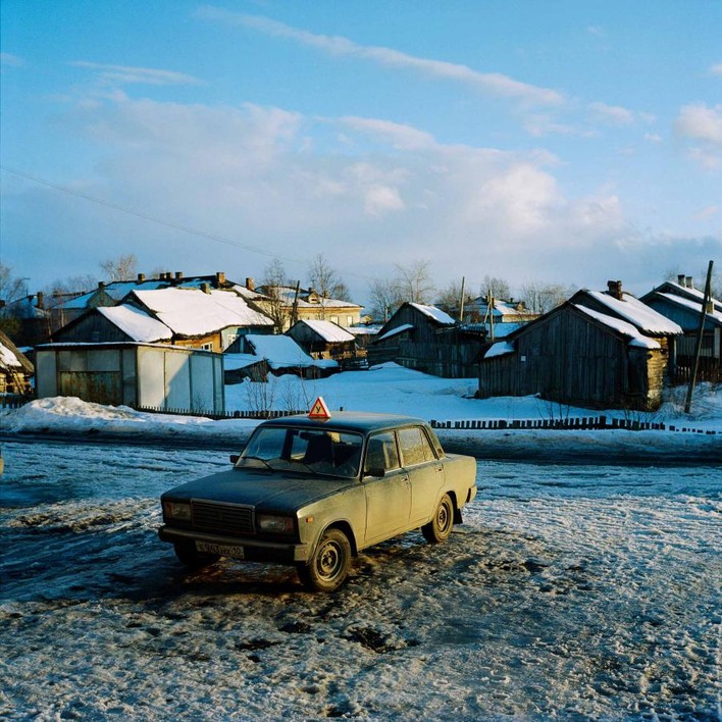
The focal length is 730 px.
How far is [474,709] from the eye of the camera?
4.84 meters

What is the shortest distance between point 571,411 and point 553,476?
67.9 feet

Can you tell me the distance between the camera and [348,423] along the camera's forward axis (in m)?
8.23

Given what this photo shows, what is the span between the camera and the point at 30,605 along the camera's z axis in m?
6.78

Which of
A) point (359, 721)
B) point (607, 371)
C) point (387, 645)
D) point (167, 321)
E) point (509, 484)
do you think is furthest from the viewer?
point (167, 321)

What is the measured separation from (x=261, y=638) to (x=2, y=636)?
2.12 metres

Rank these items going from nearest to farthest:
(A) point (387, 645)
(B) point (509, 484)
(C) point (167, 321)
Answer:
(A) point (387, 645), (B) point (509, 484), (C) point (167, 321)

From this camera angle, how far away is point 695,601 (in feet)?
22.8

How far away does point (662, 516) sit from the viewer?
10.4 meters

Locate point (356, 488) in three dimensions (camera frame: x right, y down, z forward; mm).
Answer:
(-47, 1309, 7488)

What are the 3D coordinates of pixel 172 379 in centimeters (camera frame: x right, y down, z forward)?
(-751, 75, 2920)

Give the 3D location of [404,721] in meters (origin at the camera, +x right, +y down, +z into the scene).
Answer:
(0.28, 2.29, 4.66)

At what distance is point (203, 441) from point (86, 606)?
1370 centimetres

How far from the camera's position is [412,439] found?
28.9 feet

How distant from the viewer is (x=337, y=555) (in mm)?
7285

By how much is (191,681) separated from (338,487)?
2.59 m

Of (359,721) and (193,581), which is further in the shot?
(193,581)

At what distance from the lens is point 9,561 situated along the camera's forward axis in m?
8.30

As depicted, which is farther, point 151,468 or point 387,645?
point 151,468

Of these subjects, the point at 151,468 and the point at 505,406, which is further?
the point at 505,406

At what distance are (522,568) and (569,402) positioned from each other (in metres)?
28.4

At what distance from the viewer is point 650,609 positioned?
6750mm

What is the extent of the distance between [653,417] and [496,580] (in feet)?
82.8
